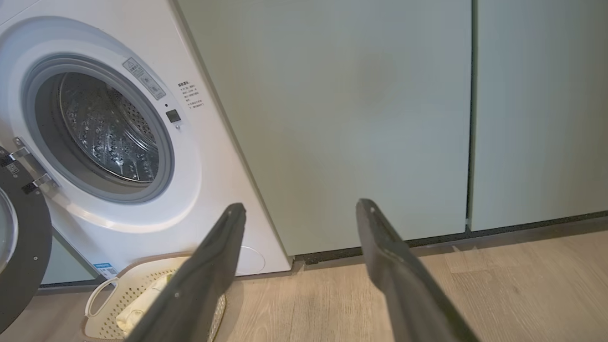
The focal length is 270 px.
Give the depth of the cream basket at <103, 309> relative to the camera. ~64.0 cm
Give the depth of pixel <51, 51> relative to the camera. ~46.9 cm
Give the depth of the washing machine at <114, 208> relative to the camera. ~67.3 cm
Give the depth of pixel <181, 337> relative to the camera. ~6.2 cm
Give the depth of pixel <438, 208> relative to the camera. ~56.9 cm
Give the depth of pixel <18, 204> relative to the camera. ~55.3 cm
